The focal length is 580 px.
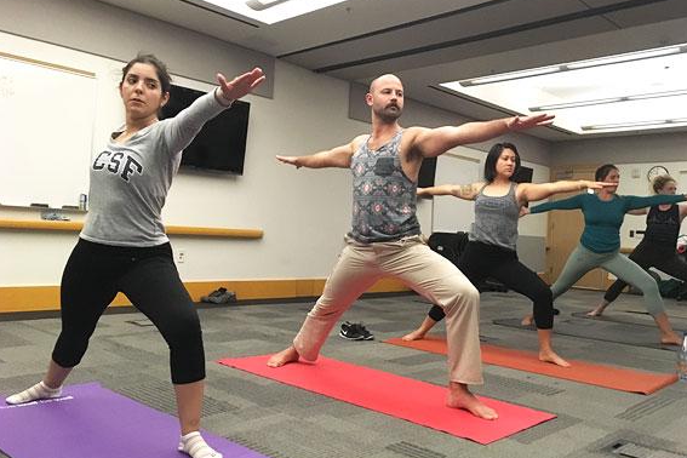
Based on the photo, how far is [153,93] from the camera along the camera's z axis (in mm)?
2075

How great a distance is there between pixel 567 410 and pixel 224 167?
162 inches

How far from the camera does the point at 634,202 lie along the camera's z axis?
4696mm

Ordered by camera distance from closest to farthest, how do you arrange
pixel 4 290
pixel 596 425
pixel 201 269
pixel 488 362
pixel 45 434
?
pixel 45 434 < pixel 596 425 < pixel 488 362 < pixel 4 290 < pixel 201 269

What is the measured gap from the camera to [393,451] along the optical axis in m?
2.16

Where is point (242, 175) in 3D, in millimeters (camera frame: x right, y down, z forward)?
(-1079, -578, 6214)

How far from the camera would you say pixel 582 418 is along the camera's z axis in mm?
2703

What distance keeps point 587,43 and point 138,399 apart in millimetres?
5230

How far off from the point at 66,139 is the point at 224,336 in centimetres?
218

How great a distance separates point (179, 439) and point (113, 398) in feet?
2.23

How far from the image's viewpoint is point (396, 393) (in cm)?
294

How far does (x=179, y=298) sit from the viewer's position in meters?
1.90

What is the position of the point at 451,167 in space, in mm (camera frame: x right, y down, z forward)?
(1670, -949, 9005)

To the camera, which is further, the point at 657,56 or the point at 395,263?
the point at 657,56

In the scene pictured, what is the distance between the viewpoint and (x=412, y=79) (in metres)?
7.14

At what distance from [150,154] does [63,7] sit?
144 inches

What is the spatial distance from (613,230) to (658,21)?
1867 mm

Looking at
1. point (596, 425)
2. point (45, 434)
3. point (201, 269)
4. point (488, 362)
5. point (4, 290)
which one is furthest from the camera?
point (201, 269)

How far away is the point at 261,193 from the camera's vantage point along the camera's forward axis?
6.41 meters

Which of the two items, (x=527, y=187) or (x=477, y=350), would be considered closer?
(x=477, y=350)

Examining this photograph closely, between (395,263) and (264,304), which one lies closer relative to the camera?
(395,263)

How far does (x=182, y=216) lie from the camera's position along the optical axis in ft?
18.7

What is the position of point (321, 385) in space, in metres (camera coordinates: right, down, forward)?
(-0.11, 0.81, 3.00)
